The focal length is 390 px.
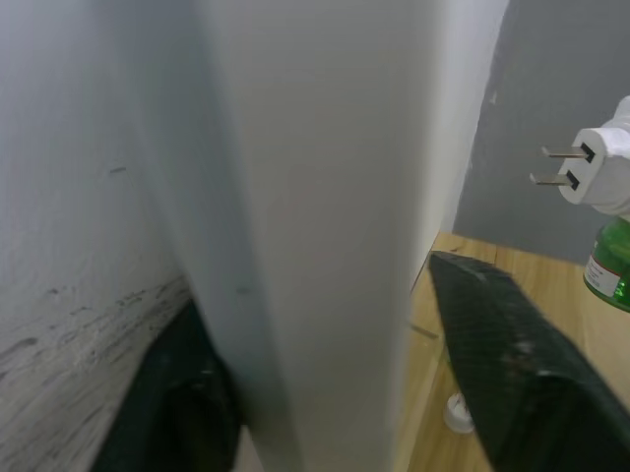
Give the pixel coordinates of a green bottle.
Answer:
(612, 265)

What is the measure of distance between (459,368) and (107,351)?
72mm

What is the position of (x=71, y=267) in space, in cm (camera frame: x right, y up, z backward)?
(-4.5, -0.6, -7.0)

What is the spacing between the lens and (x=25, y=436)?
0.069m

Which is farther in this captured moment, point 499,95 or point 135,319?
point 499,95

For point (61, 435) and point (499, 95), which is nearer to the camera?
point (61, 435)

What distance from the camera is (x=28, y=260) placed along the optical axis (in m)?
0.064

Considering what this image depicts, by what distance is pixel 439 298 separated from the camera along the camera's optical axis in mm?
88

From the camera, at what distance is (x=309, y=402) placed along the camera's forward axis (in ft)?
0.230

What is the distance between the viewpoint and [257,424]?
0.235 ft

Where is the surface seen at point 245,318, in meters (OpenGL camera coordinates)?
(-0.011, -0.013, -0.061)

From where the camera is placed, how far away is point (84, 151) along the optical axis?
0.067m

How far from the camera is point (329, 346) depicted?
64 mm

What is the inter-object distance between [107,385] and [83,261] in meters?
0.029

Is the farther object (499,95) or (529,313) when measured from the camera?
(499,95)

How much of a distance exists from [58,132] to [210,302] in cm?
3.8

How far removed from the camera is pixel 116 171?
6.7cm
